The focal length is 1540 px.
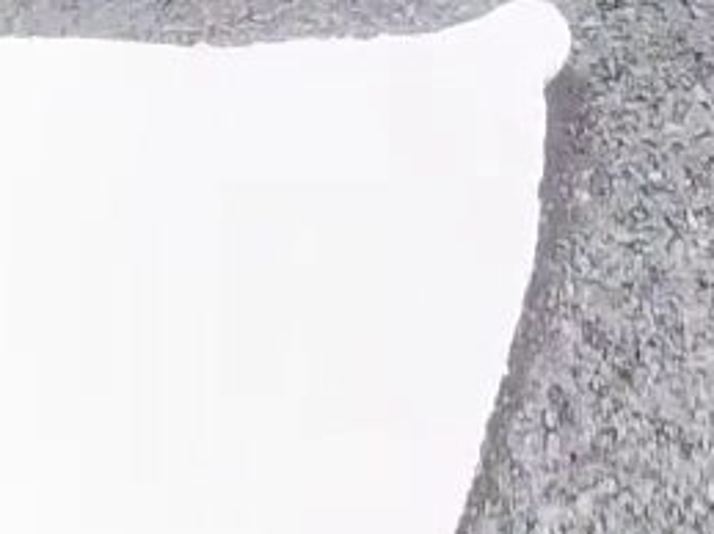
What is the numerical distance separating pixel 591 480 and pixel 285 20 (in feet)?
0.294

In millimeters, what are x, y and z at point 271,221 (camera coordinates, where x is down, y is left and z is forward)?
(-6, 11, 204)

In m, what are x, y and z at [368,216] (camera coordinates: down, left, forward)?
(-0.007, -0.001, 0.198)

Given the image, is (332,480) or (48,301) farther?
(48,301)

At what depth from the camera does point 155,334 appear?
20.1cm

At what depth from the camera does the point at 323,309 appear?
0.633 ft

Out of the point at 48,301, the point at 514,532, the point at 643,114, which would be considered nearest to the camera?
the point at 514,532

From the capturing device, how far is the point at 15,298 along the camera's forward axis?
8.42 inches

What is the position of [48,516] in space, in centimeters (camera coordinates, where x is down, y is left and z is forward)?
(3.2, 4.0, 19.2)

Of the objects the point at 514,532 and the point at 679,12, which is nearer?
the point at 514,532

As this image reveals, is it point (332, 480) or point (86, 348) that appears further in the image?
point (86, 348)

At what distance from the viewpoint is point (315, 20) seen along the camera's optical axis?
22.1 centimetres

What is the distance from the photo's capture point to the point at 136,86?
8.95 inches

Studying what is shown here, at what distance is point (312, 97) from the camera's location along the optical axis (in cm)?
21.3

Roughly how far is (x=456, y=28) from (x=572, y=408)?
0.063 metres

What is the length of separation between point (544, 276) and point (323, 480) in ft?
0.118

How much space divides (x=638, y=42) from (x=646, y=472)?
0.061 meters

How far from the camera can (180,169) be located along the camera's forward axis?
0.215 meters

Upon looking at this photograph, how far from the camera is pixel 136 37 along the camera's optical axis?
23.3 centimetres

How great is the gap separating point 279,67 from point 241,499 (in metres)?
0.067

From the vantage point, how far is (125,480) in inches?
7.50

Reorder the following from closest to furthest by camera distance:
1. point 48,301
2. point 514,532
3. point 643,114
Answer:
point 514,532, point 643,114, point 48,301
